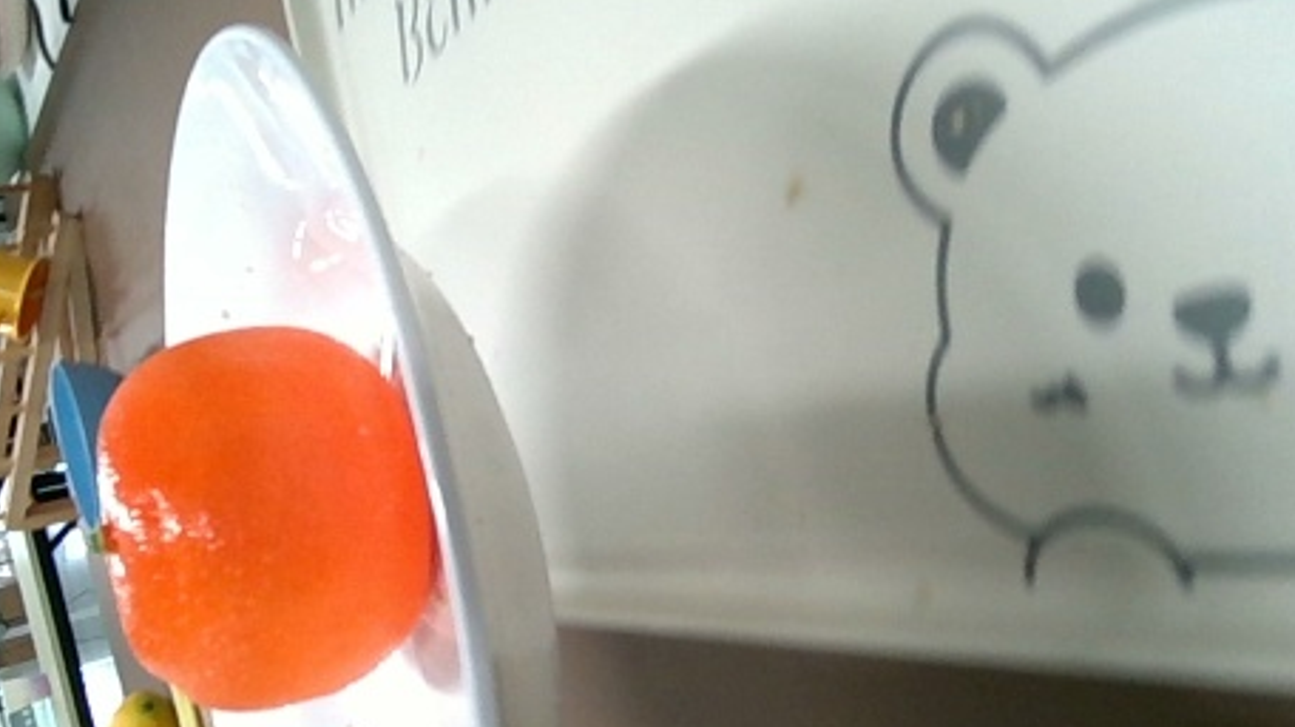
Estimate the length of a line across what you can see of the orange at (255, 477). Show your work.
Physical span: about 6.7 cm
Opposite edges: (225, 334), (302, 701)
Apparent span = sqrt((302 - 225)^2 + (701 - 334)^2) = 375 px
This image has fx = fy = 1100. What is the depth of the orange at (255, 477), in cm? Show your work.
Distance from the camera = focal length * physical span / apparent span = 1100 * 6.7 / 375 = 19.7 cm
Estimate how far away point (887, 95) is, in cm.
20.6
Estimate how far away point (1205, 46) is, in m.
0.158
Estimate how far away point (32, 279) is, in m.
0.900
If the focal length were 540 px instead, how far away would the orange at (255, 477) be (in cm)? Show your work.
Distance from the camera = focal length * physical span / apparent span = 540 * 6.7 / 375 = 9.6 cm
